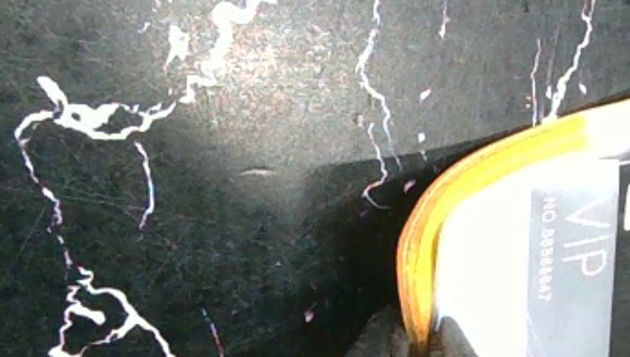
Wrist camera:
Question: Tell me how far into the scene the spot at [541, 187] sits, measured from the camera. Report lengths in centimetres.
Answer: roughly 15 cm

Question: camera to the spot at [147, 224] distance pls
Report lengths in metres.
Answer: roughly 0.12 m

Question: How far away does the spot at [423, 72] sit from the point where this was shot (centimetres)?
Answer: roughly 13 cm

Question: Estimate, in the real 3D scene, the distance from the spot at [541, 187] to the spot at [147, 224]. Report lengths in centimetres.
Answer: roughly 7 cm

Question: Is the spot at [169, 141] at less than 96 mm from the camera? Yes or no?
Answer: no

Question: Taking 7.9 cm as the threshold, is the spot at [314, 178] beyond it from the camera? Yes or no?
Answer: yes

